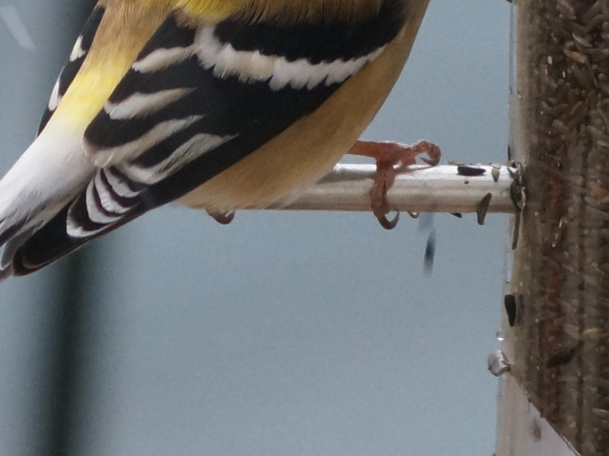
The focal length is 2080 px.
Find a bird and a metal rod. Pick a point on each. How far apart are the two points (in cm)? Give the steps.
Bird: at (247, 2), depth ≈ 33.2 cm
Metal rod: at (413, 189), depth ≈ 32.1 cm
Difference across the image ≈ 3.9 cm
Depth difference = 33.2 - 32.1 = 1.1 cm
Straight-line distance = sqrt(difference across the image^2 + depth difference^2) = sqrt(3.9^2 + 1.1^2) = 4.1 cm
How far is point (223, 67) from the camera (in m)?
0.327
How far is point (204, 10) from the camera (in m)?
0.331
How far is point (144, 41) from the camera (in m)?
0.334
